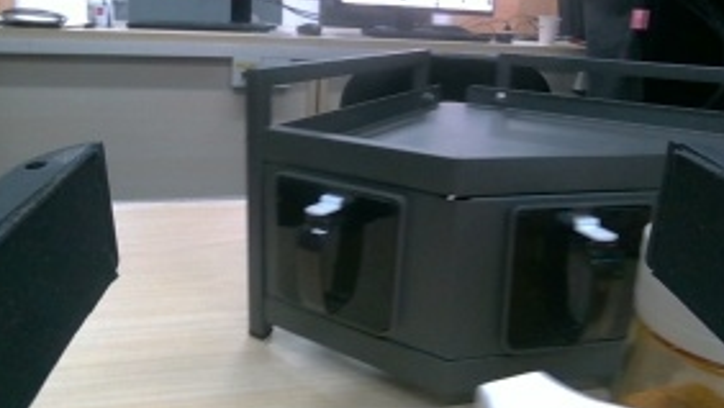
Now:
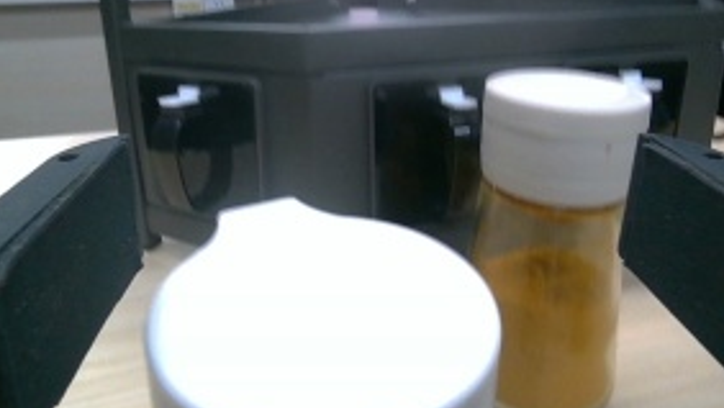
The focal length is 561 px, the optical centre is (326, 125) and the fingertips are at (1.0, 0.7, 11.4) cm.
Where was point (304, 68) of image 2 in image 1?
[453, 191]
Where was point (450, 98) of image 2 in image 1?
[588, 228]
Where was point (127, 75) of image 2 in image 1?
[264, 174]
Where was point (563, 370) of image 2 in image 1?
out of view
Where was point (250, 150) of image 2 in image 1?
[386, 260]
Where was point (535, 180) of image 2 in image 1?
[694, 332]
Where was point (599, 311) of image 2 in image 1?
out of view
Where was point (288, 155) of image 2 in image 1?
[427, 270]
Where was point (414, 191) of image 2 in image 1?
[537, 302]
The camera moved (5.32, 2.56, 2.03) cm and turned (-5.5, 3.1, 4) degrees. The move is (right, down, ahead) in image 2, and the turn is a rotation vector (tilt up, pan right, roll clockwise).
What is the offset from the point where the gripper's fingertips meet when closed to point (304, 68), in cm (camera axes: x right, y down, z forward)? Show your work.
In image 1: (453, 191)
Lens distortion: small
With the camera's turn undone = (453, 191) rotated by (5.5, -3.1, -4) degrees = (423, 129)
Disparity in x = 423 - 304 = 119 px
Pixels from centre = 423 - 326 = 97 px
Depth = (focal length * move right - pixels from centre * move ahead) / disparity = (561 * 5.32 - 97 * 2.03) / 119 = (2984.52 - 196.91) / 119 = 2787.61 / 119 = 23.4 cm
Right of the camera = (x - centre x) * depth / focal length = (304 - 326) * 23.4 / 561 = -0.9 cm
Down from the camera = (y - centre y) * depth / focal length = (68 - 125) * 23.4 / 561 = -2.4 cm
Offset = (right, down, depth) - fingertips = (-0.9, -2.4, 23.4) - (1.0, 0.7, 11.4) = (-1.9, -3.1, 12.0) cm
Would closing now pinch that exact spot? no
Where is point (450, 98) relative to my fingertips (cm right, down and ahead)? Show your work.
In image 1: (588, 228)
Lens distortion: small
With the camera's turn undone = (588, 228) rotated by (5.5, -3.1, -4) degrees = (554, 155)
Disparity in x = 554 - 450 = 104 px
Pixels from centre = 554 - 326 = 228 px
Depth = (focal length * move right - pixels from centre * move ahead) / disparity = (561 * 5.32 - 228 * 2.03) / 104 = (2984.52 - 462.84) / 104 = 2521.68 / 104 = 24.2 cm
Right of the camera = (x - centre x) * depth / focal length = (450 - 326) * 24.2 / 561 = 5.3 cm
Down from the camera = (y - centre y) * depth / focal length = (98 - 125) * 24.2 / 561 = -1.2 cm
Offset = (right, down, depth) - fingertips = (5.3, -1.2, 24.2) - (1.0, 0.7, 11.4) = (4.3, -1.9, 12.8) cm
Would closing now pinch that exact spot? no
